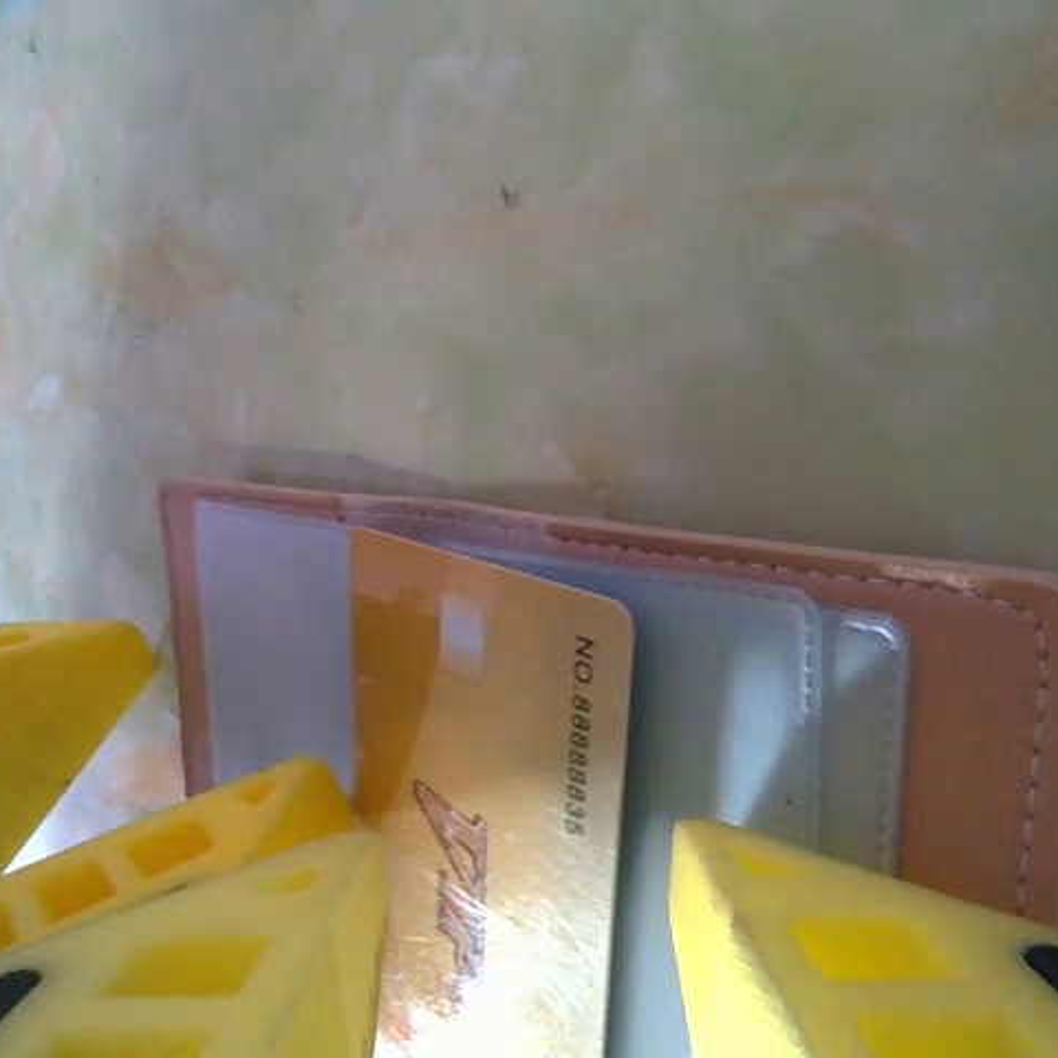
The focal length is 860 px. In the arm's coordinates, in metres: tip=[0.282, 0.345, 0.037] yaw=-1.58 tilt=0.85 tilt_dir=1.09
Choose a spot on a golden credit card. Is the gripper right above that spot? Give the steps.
Golden credit card: pixel (505, 750)
Going straight down, the gripper lands at: (627, 816)
Offset right in the image ~ -0.019 m
Offset up in the image ~ 0.004 m
Image right, in the arm's axes = (cos(yaw), sin(yaw)) = (cos(-1.58), sin(-1.58)) = (-0.009, -1.000)
Image up, in the arm's axes = (-sin(yaw), cos(yaw)) = (1.000, -0.009)
Move = offset right * image right + offset up * image up = -0.019 * (-0.009, -1.000) + 0.004 * (1.000, -0.009) = (0.004, 0.019) m
New position = tip + move = (0.282, 0.345) + (0.004, 0.019) = (0.286, 0.364) m
Length of the move = sqrt(0.004**2 + 0.019**2) = 0.019 m
Lined up (within 0.02 m)? 0.019 < 0.02, so yes
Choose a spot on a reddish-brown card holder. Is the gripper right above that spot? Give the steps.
Reddish-brown card holder: pixel (990, 706)
Going straight down, the gripper lands at: (627, 816)
Offset right in the image ~ 0.039 m
Offset up in the image ~ 0.020 m
Image right, in the arm's axes = (cos(yaw), sin(yaw)) = (cos(-1.58), sin(-1.58)) = (-0.009, -1.000)
Image up, in the arm's axes = (-sin(yaw), cos(yaw)) = (1.000, -0.009)
Move = offset right * image right + offset up * image up = 0.039 * (-0.009, -1.000) + 0.020 * (1.000, -0.009) = (0.020, -0.039) m
New position = tip + move = (0.282, 0.345) + (0.020, -0.039) = (0.302, 0.306) m
Length of the move = sqrt(0.020**2 + (-0.039)**2) = 0.044 m
Lined up (within 0.02 m)? 0.044 >= 0.02, so no
